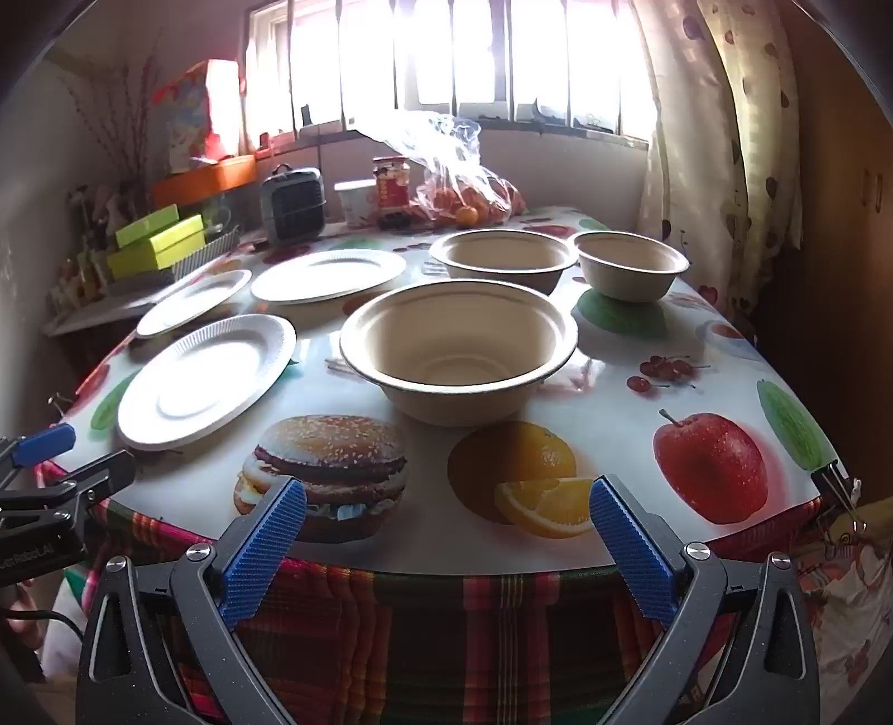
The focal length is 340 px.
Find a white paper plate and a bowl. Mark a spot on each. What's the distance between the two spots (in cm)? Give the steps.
White paper plate: at (323, 275), depth ≈ 38.0 cm
Bowl: at (454, 351), depth ≈ 24.1 cm
Difference across the image ≈ 18.3 cm
Depth difference = 38.0 - 24.1 = 13.9 cm
Distance = √(difference across the image² + depth difference²) = √(18.3² + 13.9²) = 23.0 cm
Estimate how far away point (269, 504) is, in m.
0.085
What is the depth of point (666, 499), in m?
0.139
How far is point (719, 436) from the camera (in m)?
0.164
